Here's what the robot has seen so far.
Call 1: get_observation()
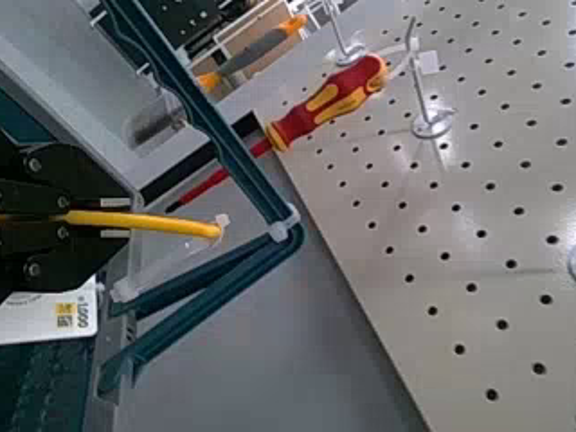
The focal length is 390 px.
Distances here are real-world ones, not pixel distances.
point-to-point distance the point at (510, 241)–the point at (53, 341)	11.5 inches.
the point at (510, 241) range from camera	10.0 inches.
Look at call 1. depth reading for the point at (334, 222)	13.2 inches.
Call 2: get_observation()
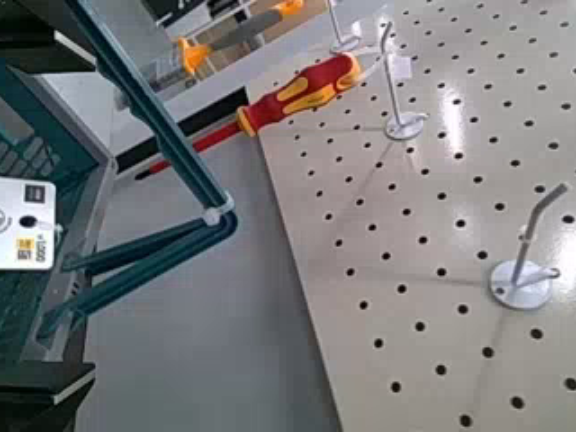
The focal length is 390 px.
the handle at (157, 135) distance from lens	6.7 inches.
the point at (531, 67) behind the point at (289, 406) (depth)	1.7 inches.
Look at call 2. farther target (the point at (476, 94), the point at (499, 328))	The point at (476, 94).
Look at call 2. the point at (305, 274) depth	12.1 inches.
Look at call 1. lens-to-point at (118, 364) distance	7.4 inches.
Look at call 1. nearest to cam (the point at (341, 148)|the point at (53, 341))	The point at (53, 341).
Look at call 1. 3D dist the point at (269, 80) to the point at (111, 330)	17.5 inches.
